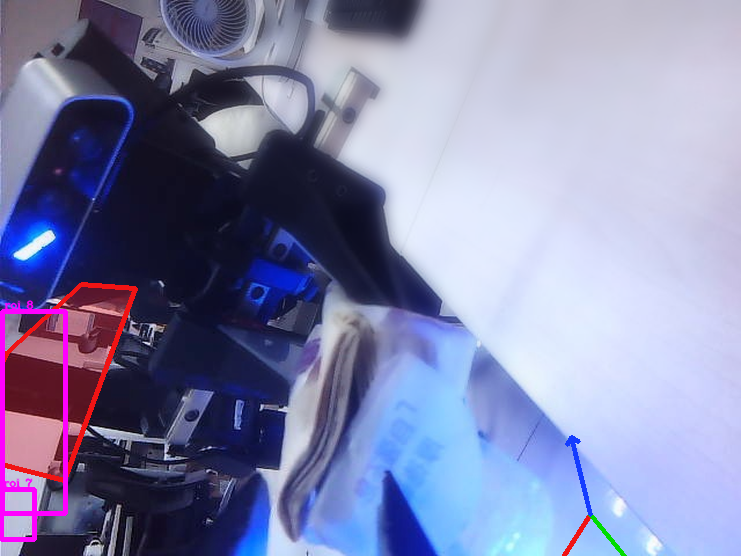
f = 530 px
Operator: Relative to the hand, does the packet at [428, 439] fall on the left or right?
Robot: Right
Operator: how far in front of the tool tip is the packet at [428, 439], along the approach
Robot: 1.2 cm
